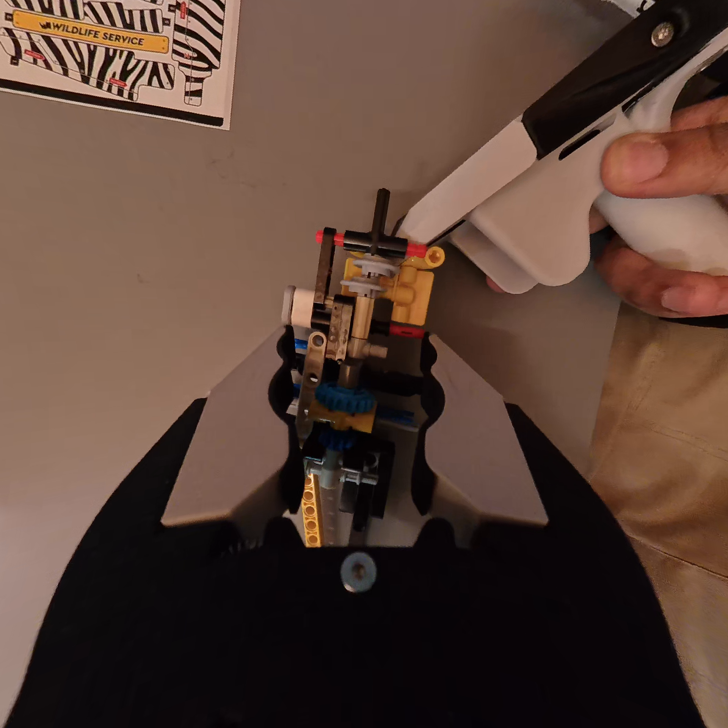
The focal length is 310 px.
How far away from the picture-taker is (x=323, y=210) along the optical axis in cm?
16.7

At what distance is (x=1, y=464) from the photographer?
161 mm

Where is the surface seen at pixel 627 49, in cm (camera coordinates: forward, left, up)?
(8.7, -7.5, 9.0)

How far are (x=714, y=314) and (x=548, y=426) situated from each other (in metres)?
0.09

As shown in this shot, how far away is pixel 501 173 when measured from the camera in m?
0.10

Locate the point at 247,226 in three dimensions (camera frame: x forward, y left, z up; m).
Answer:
(0.164, 0.062, 0.074)

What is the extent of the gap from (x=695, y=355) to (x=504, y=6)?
26.9 centimetres

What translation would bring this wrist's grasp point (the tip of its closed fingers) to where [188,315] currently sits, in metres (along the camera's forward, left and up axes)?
(0.012, 0.094, 0.012)

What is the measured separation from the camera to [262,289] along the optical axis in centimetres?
16.6

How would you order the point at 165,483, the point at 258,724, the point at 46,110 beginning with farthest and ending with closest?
the point at 46,110 → the point at 165,483 → the point at 258,724

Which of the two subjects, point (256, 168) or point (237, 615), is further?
point (256, 168)

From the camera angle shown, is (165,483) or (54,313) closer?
(165,483)

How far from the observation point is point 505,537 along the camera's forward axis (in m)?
0.06

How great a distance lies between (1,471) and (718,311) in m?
0.34

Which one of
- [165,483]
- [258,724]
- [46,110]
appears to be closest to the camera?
[258,724]

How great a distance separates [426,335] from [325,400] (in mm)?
51

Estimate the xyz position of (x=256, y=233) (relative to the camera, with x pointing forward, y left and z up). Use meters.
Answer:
(0.165, 0.058, 0.070)

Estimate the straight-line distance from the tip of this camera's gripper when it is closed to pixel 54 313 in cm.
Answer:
16.2

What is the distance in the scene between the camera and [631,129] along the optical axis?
108 mm

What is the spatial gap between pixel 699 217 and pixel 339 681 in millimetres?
184

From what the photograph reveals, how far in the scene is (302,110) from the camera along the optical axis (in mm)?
163

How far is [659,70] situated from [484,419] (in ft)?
0.38

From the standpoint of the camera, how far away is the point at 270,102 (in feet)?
0.53

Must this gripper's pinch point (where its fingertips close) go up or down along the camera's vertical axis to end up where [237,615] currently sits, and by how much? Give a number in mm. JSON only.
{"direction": "down", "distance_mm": 52}

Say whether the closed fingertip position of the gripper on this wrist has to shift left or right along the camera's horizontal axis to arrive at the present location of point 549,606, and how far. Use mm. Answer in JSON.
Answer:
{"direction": "right", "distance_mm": 28}

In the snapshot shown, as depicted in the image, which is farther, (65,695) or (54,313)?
(54,313)

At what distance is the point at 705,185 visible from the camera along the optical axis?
0.10 m
